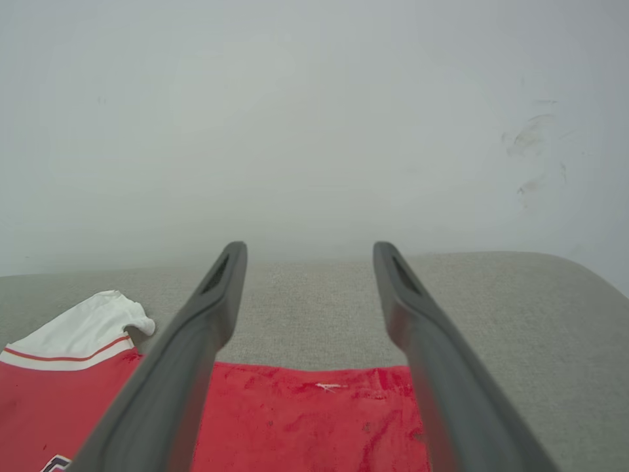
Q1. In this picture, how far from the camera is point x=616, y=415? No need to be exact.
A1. 232 millimetres.

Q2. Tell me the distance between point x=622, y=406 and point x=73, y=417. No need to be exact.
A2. 444 millimetres.

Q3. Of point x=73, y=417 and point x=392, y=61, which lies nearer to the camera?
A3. Point x=73, y=417.

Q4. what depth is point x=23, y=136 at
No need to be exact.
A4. 601 millimetres.

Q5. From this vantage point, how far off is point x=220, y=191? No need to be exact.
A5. 624 millimetres.

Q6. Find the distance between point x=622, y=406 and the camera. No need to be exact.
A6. 238 millimetres.

